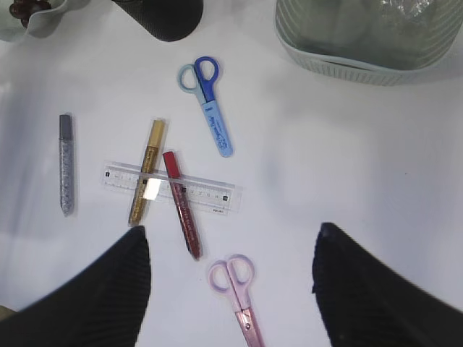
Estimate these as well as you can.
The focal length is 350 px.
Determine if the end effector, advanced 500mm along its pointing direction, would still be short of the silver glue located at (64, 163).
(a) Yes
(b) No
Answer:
b
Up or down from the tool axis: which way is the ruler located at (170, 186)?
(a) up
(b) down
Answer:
b
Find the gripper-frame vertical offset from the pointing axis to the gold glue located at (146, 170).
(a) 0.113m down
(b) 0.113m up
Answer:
a
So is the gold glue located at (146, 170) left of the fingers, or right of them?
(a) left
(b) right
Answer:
a
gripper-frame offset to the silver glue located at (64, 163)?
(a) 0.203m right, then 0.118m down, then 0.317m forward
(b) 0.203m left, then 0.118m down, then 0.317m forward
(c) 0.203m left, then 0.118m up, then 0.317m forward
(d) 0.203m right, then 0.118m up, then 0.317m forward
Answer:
b
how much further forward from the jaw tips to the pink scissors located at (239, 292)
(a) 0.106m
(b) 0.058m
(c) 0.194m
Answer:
c
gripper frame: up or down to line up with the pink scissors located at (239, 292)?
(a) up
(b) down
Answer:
b
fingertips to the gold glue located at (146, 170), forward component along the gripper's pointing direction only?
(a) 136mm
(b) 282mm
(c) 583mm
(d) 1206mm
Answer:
b
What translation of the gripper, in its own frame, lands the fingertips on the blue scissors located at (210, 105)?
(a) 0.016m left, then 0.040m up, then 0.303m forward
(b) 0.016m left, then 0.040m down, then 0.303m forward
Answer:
b
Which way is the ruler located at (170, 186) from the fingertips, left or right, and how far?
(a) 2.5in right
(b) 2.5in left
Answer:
b
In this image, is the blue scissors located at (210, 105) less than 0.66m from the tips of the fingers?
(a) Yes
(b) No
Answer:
a
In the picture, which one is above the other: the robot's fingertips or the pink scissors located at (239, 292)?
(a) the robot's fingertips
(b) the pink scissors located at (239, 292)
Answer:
a
